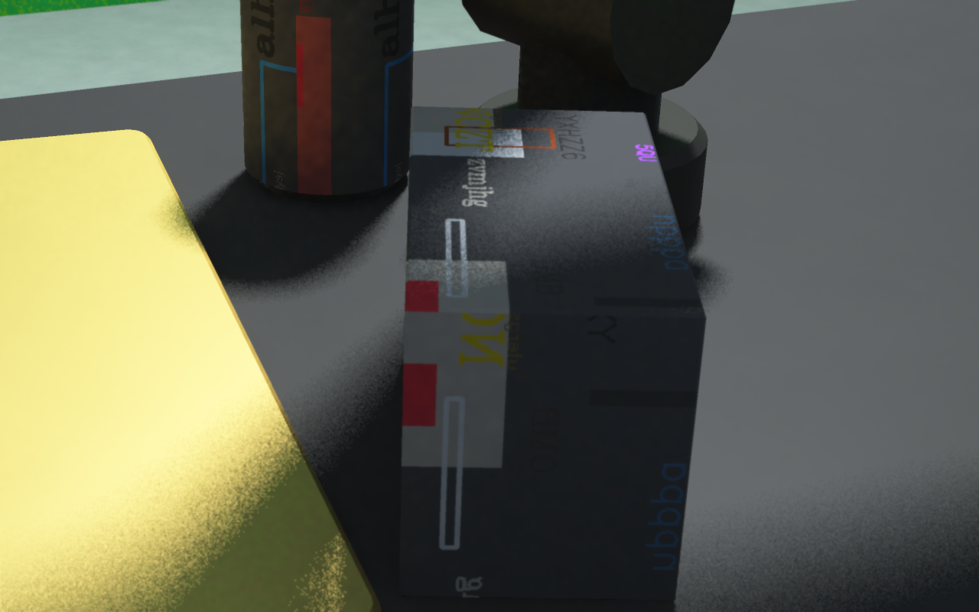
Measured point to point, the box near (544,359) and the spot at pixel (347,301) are seven inches apart.
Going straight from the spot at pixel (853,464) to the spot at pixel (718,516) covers two inches.
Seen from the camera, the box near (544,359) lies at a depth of sixteen inches.
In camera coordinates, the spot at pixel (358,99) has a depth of twenty-five inches.
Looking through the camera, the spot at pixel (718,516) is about nineteen inches away.
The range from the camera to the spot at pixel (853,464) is twenty inches.
